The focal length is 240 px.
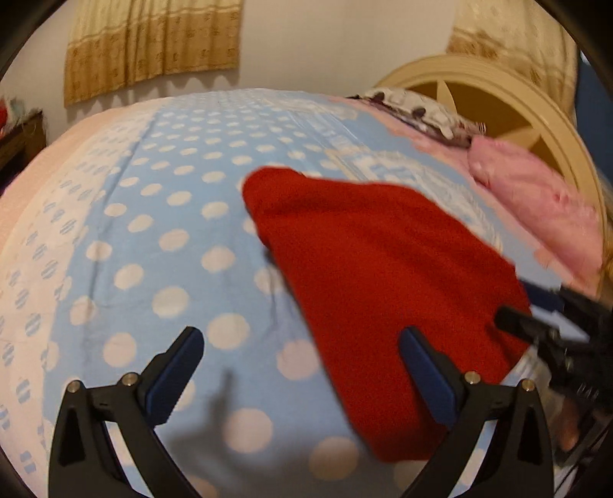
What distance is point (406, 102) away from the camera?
0.804 meters

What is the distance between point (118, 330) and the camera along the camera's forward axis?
139 mm

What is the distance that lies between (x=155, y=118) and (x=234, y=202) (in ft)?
1.637

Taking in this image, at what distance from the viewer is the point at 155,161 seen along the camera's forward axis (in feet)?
1.027

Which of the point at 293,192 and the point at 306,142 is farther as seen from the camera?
the point at 306,142

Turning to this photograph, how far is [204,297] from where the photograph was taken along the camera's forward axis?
0.576 feet

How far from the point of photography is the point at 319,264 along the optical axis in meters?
0.171

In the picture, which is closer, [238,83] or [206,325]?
[206,325]

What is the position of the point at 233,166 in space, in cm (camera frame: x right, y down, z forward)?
(-9.7, -14.1, 31.5)

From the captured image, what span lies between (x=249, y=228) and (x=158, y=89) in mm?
1957

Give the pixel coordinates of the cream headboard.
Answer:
(517, 107)

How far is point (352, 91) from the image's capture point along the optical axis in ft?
5.184

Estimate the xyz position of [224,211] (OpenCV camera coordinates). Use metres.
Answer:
(-0.083, -0.055, 0.245)

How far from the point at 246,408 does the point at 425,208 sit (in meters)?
0.235

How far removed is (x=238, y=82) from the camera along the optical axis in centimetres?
144.0

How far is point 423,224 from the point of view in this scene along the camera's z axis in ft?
0.656

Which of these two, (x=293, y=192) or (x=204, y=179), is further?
(x=204, y=179)

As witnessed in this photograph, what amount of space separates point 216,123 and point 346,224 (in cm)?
45.4
